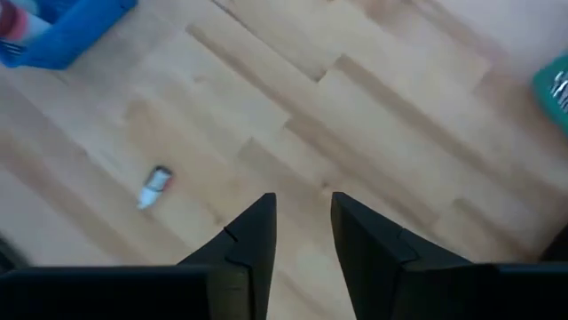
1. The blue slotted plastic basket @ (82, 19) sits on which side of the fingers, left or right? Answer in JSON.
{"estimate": "left"}
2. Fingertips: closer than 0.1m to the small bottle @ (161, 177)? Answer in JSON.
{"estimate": false}
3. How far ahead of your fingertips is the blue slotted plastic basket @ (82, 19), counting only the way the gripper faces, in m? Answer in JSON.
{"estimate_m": 0.226}
